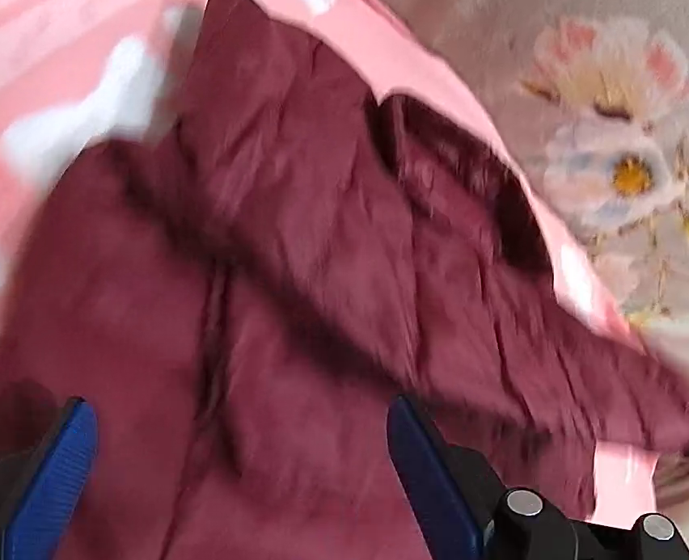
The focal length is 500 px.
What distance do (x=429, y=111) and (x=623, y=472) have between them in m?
0.63

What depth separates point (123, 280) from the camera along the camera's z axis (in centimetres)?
17.2

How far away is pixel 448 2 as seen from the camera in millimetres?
491

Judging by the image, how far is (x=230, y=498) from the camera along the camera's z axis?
165 mm

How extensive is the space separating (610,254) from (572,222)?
0.09 m

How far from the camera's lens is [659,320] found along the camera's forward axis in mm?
778

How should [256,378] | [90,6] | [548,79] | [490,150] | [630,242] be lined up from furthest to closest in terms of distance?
[630,242] → [548,79] → [490,150] → [90,6] → [256,378]

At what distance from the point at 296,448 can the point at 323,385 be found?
0.118 feet

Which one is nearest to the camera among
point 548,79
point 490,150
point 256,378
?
point 256,378

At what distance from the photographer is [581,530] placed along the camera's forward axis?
0.08m

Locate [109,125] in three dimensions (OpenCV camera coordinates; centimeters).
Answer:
(-11.0, -7.5, 21.3)

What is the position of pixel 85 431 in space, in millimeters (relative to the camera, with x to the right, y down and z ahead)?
(-57, 35, 98)

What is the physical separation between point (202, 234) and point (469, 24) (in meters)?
0.45

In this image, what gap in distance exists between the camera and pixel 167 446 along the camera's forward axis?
6.19 inches

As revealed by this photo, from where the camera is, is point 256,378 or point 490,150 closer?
point 256,378

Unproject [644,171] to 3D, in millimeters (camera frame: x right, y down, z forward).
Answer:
(416, -140, 583)

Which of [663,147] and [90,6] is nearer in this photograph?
[90,6]

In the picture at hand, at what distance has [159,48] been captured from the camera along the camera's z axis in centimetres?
25.8

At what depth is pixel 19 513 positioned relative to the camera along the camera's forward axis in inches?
2.41

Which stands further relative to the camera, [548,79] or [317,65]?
[548,79]

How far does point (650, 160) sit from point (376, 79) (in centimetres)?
40.2

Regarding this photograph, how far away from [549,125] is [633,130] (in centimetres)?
11.6

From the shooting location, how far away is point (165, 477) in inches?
5.96
